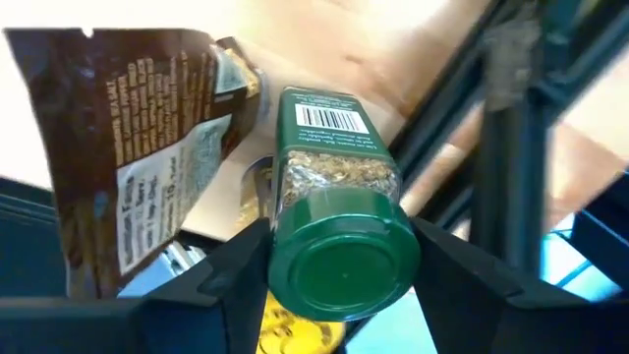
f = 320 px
[request] Turn this photo 90° to the right: does the green lid end up below or above the brown packet at [147, 147]?
(A) below
(B) above
[reply] (A) below
[request] Reading the image from its left edge, does the green lid come later than the brown packet at [147, 147]?
(A) yes
(B) no
[reply] (A) yes
